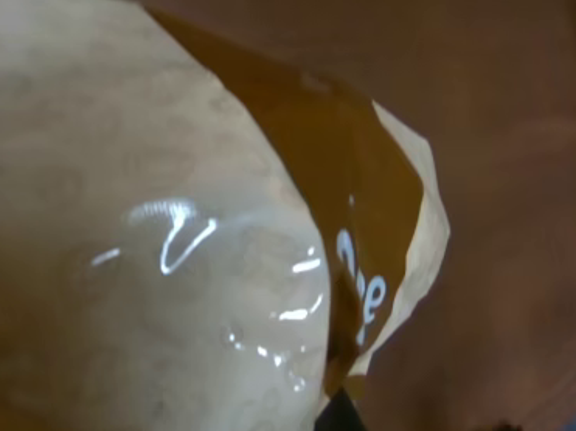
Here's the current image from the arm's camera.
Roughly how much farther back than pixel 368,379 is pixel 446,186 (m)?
0.10 meters.

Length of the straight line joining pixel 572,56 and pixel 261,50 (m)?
0.62 meters.

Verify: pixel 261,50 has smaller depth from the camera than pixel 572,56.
Yes.

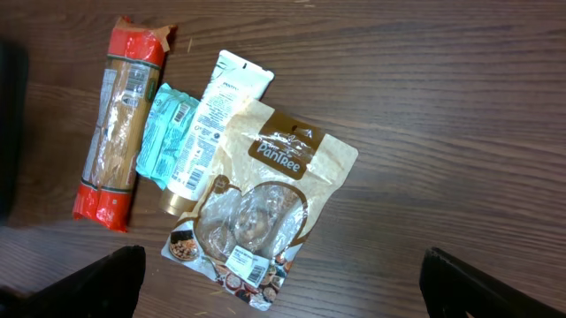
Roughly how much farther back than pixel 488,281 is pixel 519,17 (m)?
0.22 meters.

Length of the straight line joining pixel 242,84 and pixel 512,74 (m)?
0.29 meters.

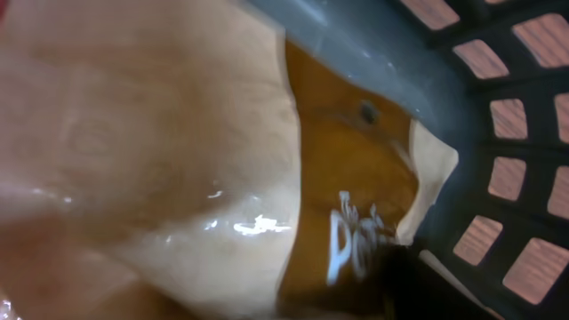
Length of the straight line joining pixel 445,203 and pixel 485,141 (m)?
0.03 meters.

